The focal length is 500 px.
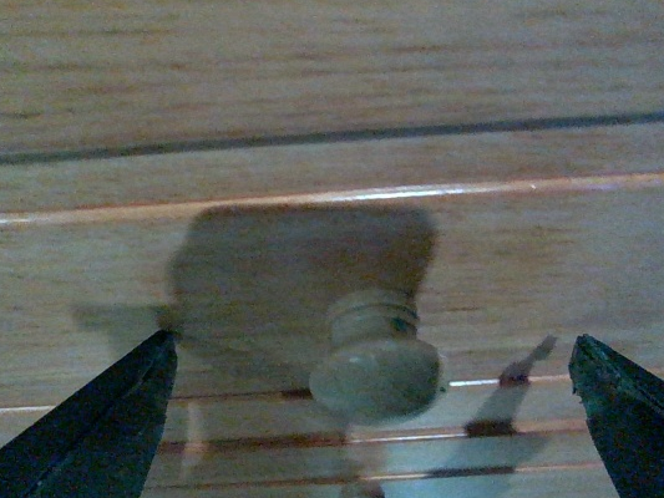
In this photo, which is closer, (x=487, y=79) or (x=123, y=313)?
(x=487, y=79)

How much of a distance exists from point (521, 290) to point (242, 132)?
6.0 centimetres

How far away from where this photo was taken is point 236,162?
0.221 ft

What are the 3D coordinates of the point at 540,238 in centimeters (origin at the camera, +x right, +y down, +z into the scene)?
(3.4, -0.2, 8.1)

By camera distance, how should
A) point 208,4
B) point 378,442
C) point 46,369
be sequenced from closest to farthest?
1. point 208,4
2. point 46,369
3. point 378,442

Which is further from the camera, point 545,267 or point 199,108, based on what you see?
point 545,267

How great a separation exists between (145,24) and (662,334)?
11.8cm

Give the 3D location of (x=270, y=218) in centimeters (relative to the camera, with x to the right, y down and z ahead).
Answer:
(-0.9, -0.5, 7.4)

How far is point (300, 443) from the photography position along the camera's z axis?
6.02 inches

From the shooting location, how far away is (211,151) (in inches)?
2.60

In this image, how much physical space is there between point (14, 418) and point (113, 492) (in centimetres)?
6.3

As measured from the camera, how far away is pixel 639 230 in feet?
0.268

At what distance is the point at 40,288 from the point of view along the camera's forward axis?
0.085 m

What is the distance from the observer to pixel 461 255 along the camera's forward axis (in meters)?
0.083

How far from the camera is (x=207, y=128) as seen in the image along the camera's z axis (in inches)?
2.52

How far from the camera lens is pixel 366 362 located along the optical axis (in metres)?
0.080

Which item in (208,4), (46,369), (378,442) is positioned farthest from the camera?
(378,442)

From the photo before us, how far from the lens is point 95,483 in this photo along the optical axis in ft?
0.243

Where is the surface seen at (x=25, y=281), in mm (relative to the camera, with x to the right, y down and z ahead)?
(-52, 6, 84)

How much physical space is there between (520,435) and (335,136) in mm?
132

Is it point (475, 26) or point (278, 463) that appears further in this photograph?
point (278, 463)

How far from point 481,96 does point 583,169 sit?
0.067 feet

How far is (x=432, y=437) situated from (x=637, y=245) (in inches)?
3.72
